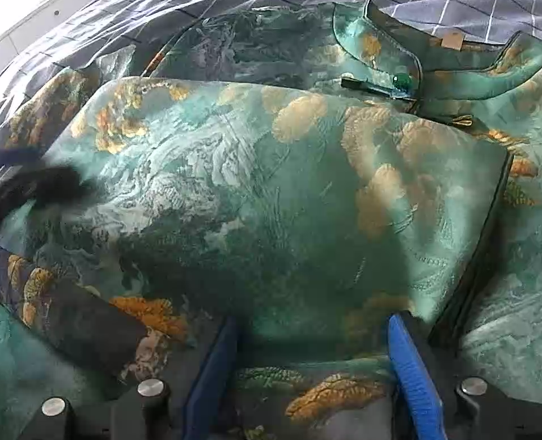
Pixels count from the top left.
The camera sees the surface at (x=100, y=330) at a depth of 114 mm.
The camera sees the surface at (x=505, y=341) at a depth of 86 mm.
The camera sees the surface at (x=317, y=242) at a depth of 116 mm.
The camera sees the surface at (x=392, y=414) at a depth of 81 mm.
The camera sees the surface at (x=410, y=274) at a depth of 103 mm.
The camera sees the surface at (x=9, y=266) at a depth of 135 mm.
